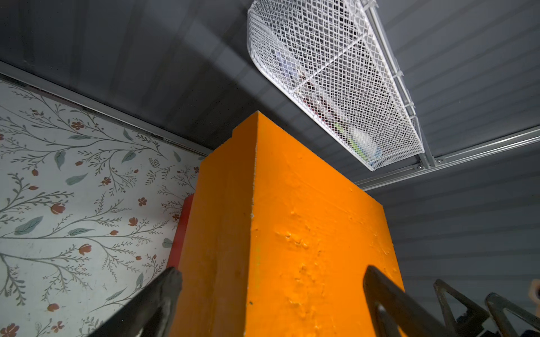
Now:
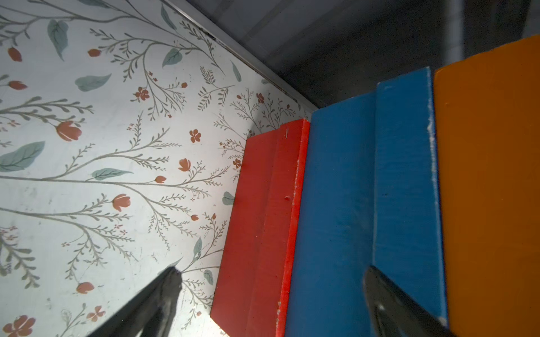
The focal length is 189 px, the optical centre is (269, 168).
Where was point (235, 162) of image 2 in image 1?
[174, 216]
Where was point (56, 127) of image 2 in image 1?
[51, 207]
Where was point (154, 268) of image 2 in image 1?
[104, 295]
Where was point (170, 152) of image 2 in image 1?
[122, 214]
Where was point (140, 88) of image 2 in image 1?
[105, 177]
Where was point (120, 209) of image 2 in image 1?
[83, 253]
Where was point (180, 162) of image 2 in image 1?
[130, 220]
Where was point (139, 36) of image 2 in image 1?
[107, 149]
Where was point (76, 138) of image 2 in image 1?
[61, 212]
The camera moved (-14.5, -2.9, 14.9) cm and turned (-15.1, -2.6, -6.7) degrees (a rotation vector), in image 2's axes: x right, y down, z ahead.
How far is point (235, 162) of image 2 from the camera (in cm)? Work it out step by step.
In image 1: (174, 216)
Lens distortion: small
With the camera's turn undone = (174, 216) rotated by (15.1, 2.6, 6.7) degrees = (185, 155)
Disparity in x = 185 - 235 = -50 px
Pixels from centre = 185 - 269 = -84 px
Depth = (focal length * move right - pixels from centre * move ahead) / disparity = (189 * (-14.5) - (-84) * 14.9) / (-50) = (-2740.5 - (-1251.6)) / (-50) = -1488.9 / (-50) = 29.8 cm
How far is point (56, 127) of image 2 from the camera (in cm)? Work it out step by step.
In image 1: (51, 207)
Lens distortion: small
With the camera's turn undone = (51, 207) rotated by (15.1, 2.6, 6.7) degrees = (70, 132)
Disparity in x = 70 - 56 = 14 px
Pixels from centre = 70 - 269 = -199 px
Depth = (focal length * move right - pixels from centre * move ahead) / disparity = (189 * (-14.5) - (-199) * 14.9) / 14 = (-2740.5 - (-2965.1)) / 14 = 224.6 / 14 = 16.0 cm
